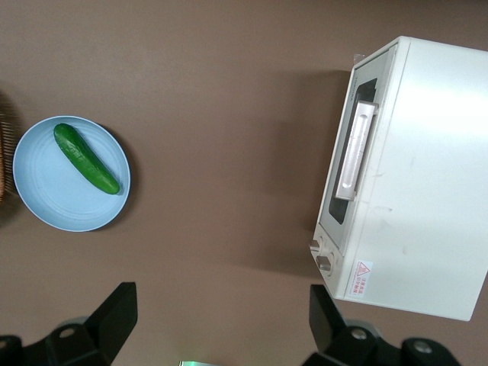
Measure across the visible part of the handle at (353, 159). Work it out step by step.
Actual size ≈ 13.2 cm
Opposite edges: (343, 199), (368, 102)
Size in the image = √((368 − 343)² + (199 − 102)²) = 100 px
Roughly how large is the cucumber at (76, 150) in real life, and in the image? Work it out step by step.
Actual size ≈ 16.1 cm
Opposite edges: (56, 125), (112, 194)
Size in the image = √((112 − 56)² + (194 − 125)²) = 89 px
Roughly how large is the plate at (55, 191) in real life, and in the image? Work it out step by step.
Actual size ≈ 22.5 cm
Opposite edges: (13, 173), (130, 173)
Size in the image = 130 − 13 = 117 px
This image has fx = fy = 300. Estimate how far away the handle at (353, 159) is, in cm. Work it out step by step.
Depth = focal length × actual size / size in the image = 300 × 13.2 / 100 = 39.6 cm
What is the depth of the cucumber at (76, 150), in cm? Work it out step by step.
Depth = focal length × actual size / size in the image = 300 × 16.1 / 89 = 54.3 cm
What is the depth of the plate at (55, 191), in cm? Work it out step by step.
Depth = focal length × actual size / size in the image = 300 × 22.5 / 117 = 57.7 cm
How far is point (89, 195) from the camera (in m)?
0.591
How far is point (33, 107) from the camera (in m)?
0.565
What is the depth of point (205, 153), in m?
0.583
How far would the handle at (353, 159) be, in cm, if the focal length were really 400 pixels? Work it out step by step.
Depth = focal length × actual size / size in the image = 400 × 13.2 / 100 = 52.8 cm
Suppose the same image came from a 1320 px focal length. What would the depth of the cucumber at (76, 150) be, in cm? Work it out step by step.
Depth = focal length × actual size / size in the image = 1320 × 16.1 / 89 = 238.8 cm
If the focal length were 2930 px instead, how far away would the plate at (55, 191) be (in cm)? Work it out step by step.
Depth = focal length × actual size / size in the image = 2930 × 22.5 / 117 = 563.5 cm
